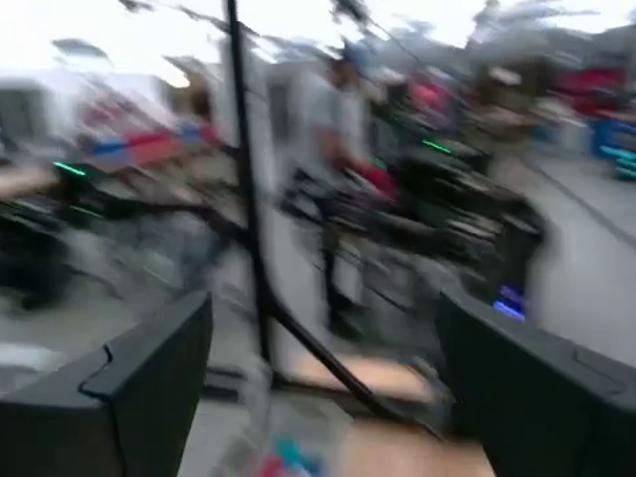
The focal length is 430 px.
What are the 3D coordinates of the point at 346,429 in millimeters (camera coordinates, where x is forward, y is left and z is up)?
(801, -51, -354)

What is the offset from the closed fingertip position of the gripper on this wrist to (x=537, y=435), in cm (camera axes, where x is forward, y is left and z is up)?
(-3.7, -3.3, -1.5)

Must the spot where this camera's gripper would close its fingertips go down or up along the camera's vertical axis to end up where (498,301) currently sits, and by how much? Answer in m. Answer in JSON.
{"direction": "down", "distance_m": 0.085}

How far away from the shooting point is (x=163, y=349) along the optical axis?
0.241ft

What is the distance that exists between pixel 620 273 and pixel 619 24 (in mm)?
3582

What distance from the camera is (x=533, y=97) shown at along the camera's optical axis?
5.492 meters

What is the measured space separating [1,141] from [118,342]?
519.7 centimetres

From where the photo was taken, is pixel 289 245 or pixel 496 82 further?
pixel 496 82

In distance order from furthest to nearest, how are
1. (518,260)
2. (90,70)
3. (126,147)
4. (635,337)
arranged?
(90,70) → (126,147) → (635,337) → (518,260)

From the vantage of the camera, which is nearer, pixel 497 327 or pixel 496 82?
pixel 497 327

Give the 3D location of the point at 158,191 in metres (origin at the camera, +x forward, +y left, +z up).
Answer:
(3.095, 1.177, 0.346)

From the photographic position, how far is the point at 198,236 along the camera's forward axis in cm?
292.6

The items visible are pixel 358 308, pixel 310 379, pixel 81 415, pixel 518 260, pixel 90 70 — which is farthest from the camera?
pixel 90 70

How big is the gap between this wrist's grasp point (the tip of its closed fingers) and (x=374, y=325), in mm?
2189

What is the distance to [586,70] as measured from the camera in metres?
5.380

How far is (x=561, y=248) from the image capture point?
12.616ft

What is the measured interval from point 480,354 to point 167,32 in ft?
15.717

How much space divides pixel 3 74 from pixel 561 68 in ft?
20.368

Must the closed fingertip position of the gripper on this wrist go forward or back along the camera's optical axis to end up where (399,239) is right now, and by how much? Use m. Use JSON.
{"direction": "forward", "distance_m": 0.417}

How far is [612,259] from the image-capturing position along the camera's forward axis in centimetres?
360.2

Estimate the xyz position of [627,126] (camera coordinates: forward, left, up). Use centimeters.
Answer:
(546.6, -376.6, 136.7)

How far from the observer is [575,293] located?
3.068 metres

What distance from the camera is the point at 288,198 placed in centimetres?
203.5

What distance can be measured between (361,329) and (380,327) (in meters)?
0.127

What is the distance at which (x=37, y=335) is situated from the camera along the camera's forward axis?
2.841 metres

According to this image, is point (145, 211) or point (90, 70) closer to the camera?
point (145, 211)

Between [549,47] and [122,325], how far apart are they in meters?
5.615
